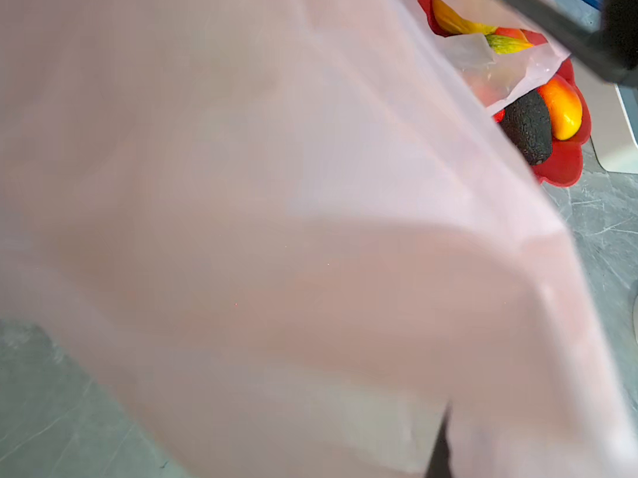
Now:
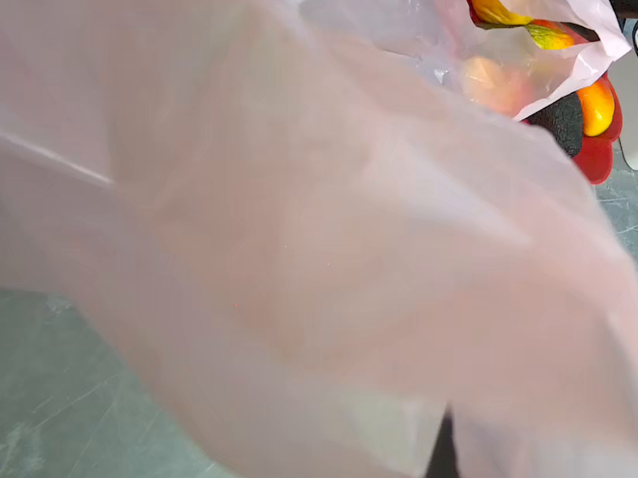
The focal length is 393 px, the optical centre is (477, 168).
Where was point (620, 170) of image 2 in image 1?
[594, 172]
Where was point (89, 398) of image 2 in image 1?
[49, 432]
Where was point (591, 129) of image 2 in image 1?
[561, 133]
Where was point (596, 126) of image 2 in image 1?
[566, 130]
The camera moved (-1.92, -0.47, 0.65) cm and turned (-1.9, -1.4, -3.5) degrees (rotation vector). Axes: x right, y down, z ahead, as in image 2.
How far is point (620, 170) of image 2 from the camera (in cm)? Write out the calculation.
Same point in image 1: (594, 172)
Lens distortion: small
Without the rotation = (594, 172) rotated by (1.9, 1.4, 3.5) degrees = (604, 166)
Shift in x = 604 - 620 = -16 px
Pixels from centre = 604 - 477 = 127 px
Depth = (focal length * move right - pixels from centre * move ahead) / shift = (393 * (-1.92) - 127 * 0.65) / (-16) = (-754.56 - 82.55) / (-16) = -837.11 / (-16) = 52.3 cm
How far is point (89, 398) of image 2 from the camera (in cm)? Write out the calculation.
Same point in image 1: (49, 432)
Lens distortion: small, but non-square pixels can throw off triangulation
Estimated depth ≈ 18.8 cm
